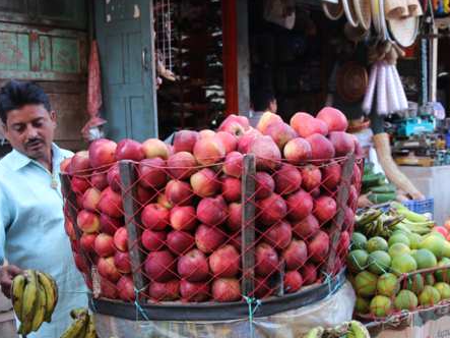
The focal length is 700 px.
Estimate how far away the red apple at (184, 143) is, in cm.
239.8
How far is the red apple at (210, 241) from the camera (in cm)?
227.5
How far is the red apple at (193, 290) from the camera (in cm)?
231.6
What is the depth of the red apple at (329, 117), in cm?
265.4
